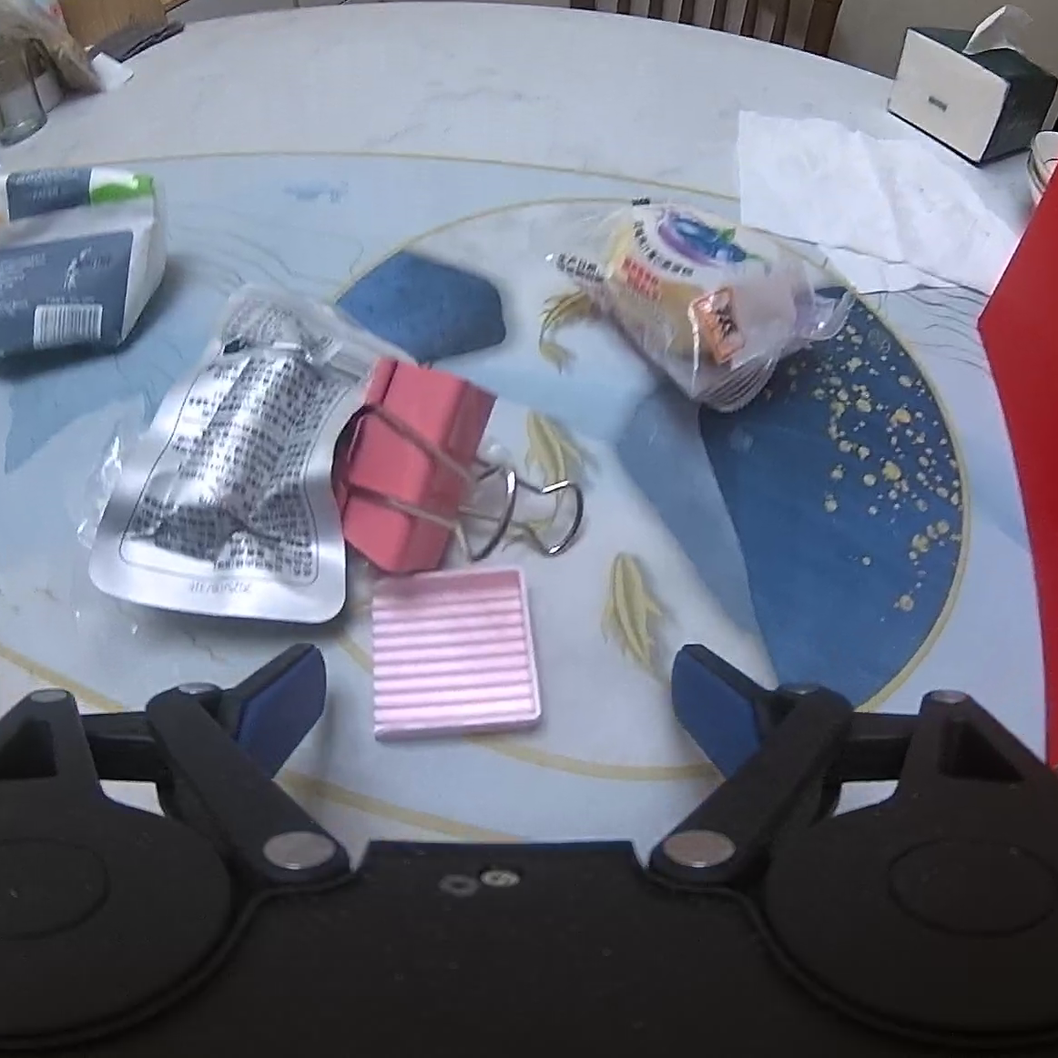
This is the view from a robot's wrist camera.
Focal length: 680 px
Verify: width of the pink ribbed tray at (452, 636) > 100 millimeters?
no
Where along the depth axis is the pink ribbed tray at (452, 636), counting from the camera? Roughly is fine.
176 millimeters
